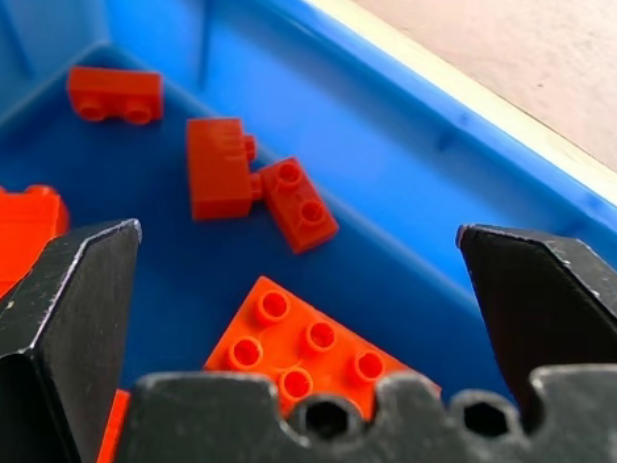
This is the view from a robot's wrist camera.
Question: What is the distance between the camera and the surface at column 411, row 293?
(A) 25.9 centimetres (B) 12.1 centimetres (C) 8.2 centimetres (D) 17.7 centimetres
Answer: (D) 17.7 centimetres

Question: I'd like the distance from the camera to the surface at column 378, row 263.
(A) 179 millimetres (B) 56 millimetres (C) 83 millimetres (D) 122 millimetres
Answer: (A) 179 millimetres

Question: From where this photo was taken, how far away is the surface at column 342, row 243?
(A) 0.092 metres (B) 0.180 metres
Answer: (B) 0.180 metres

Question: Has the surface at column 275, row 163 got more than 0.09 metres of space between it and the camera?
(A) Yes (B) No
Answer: (A) Yes

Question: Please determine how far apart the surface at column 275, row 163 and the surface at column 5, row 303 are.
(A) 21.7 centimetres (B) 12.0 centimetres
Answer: (B) 12.0 centimetres

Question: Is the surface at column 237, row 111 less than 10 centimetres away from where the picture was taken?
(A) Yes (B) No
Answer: (B) No

